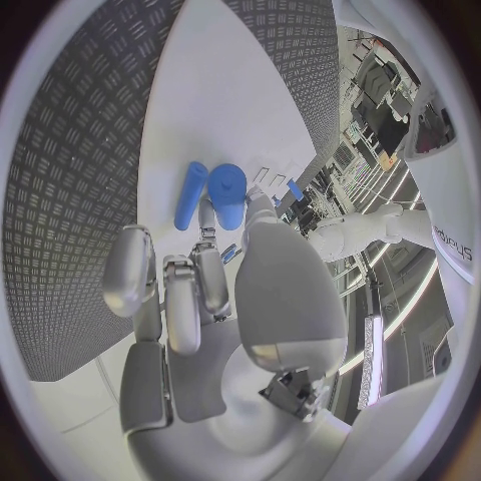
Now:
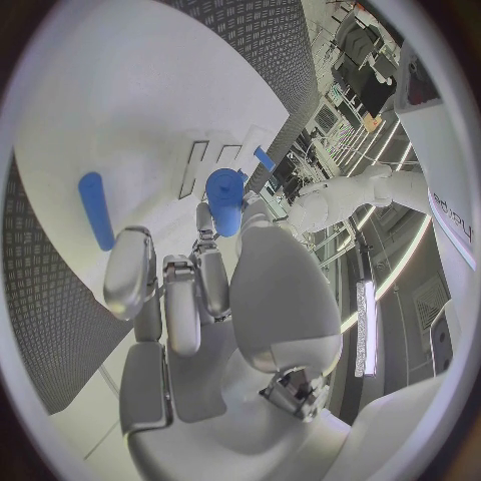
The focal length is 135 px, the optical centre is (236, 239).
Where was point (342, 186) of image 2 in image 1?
[357, 222]
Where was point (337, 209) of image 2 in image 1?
[352, 243]
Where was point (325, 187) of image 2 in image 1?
[342, 222]
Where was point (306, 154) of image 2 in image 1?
[325, 189]
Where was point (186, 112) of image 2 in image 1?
[260, 141]
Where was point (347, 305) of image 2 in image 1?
[352, 344]
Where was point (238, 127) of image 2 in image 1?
[283, 160]
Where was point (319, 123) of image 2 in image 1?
[336, 160]
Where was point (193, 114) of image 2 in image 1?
[263, 144]
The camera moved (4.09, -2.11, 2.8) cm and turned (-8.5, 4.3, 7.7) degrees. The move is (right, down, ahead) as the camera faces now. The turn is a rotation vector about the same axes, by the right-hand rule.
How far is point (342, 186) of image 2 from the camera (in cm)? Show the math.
Same point in image 1: (357, 222)
Lens distortion: too large to triangulate
Depth by eye ≈ 31.3 cm
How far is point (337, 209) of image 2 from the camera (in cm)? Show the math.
Same point in image 1: (352, 243)
Lens distortion: too large to triangulate
Depth by eye ≈ 31.9 cm
